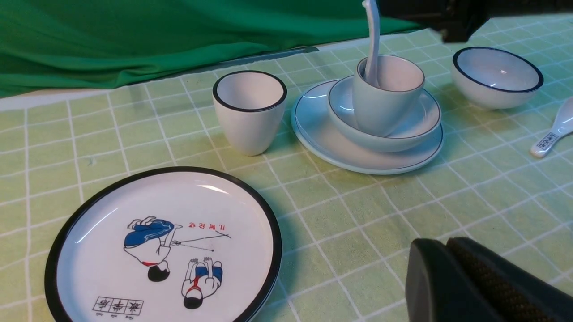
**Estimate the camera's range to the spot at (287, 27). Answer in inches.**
~23.5 in

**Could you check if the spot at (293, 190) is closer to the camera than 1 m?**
Yep

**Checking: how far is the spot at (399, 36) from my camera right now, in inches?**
~26.6 in

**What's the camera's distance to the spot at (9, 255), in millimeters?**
~350 mm

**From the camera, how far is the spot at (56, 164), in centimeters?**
~43.0 cm

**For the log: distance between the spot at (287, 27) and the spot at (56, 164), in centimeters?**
~35.9 cm

